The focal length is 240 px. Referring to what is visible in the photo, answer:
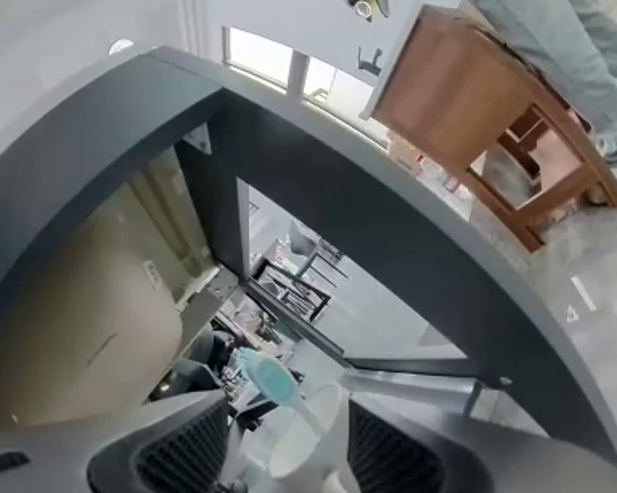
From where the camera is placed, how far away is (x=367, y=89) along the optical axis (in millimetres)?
3565

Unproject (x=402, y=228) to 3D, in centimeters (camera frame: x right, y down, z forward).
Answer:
(4.4, -0.9, 11.3)

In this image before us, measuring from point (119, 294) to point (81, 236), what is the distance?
5.4cm

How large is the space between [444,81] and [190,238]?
0.74 meters

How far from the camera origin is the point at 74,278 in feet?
0.41

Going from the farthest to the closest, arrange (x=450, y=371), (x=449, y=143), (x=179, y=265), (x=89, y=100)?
(x=449, y=143) > (x=179, y=265) > (x=450, y=371) > (x=89, y=100)

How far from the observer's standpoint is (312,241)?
240.7cm

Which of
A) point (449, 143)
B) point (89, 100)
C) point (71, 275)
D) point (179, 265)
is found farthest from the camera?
point (449, 143)

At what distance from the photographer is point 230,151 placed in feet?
0.49

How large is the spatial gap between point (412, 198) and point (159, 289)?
0.796ft

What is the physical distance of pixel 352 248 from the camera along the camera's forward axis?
0.15 m

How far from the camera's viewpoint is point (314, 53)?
128.88 inches

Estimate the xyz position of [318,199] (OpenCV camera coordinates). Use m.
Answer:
(0.006, -0.026, 0.135)

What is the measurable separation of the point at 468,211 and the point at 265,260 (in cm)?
175.6

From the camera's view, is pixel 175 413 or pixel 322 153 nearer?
pixel 175 413

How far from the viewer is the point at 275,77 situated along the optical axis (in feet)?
14.17

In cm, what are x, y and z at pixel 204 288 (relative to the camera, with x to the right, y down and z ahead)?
(-19.3, 7.5, 42.3)

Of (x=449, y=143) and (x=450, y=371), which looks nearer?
(x=450, y=371)

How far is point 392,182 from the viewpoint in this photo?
104mm

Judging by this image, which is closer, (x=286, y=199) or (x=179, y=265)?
(x=286, y=199)

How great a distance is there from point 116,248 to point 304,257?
2632mm

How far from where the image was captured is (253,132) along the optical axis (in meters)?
0.12

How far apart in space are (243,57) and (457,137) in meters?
5.35
